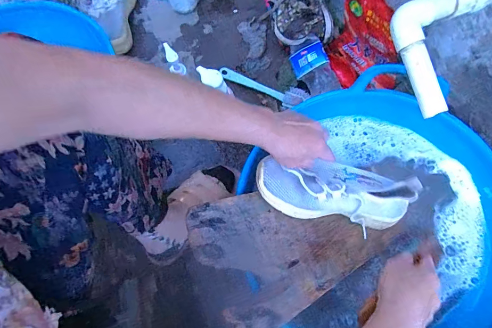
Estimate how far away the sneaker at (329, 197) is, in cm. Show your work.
Edge pixels: (257, 169), (417, 198)
True span across the line of sight ≈ 22.2 cm
Apparent span = √((417 - 257)² + (198 - 169)²) = 163 px
Focal length ≈ 300 px
Distance from the camera = focal length · true span / apparent span = 300 · 22.2 / 163 = 40.9 cm
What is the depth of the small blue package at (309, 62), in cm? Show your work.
Edge pixels: (292, 68), (324, 50)
True span across the line of sight ≈ 7.7 cm
Apparent span = √((324 - 292)² + (68 - 50)²) = 37 px
Distance from the camera = focal length · true span / apparent span = 300 · 7.7 / 37 = 62.4 cm
